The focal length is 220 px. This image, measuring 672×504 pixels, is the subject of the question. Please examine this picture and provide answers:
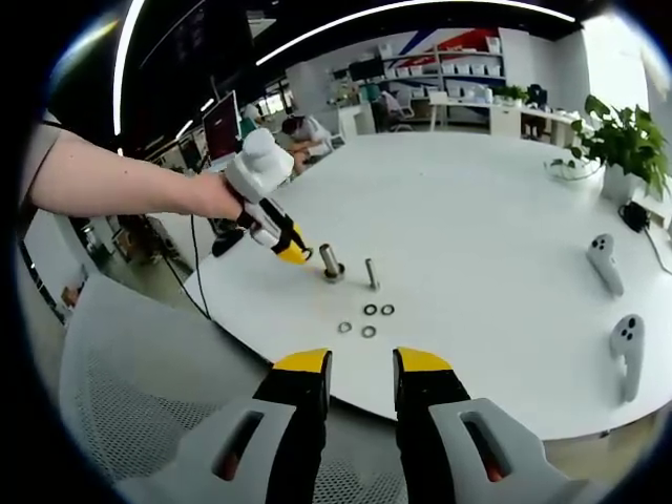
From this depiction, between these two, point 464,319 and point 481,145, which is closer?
point 464,319

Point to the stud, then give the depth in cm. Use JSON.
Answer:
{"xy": [371, 273], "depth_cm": 32.1}

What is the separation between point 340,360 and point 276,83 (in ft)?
20.044

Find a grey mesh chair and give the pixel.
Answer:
(158, 411)

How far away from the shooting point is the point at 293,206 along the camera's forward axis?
652 millimetres

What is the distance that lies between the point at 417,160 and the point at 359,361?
2.252ft

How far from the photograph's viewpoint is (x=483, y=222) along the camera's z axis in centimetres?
39.6

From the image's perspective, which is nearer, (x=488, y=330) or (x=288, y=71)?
(x=488, y=330)

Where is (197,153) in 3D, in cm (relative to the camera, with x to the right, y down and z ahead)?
(-348.5, -222.9, 374.0)

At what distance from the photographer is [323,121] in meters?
2.593

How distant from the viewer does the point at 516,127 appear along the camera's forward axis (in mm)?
1822

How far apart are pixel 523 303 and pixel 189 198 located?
1.558 ft

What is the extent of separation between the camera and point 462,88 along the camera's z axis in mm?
3408

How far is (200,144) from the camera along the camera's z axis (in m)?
3.674

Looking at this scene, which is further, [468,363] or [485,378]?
[468,363]

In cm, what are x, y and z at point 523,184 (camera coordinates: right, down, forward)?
(47.8, -19.3, 46.8)

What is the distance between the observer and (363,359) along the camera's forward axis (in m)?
0.260

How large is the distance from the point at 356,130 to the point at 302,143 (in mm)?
1728

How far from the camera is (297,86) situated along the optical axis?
13.806 ft

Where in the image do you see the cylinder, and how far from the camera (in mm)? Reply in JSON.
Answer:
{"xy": [332, 263], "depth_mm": 355}

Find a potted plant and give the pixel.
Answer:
(625,142)
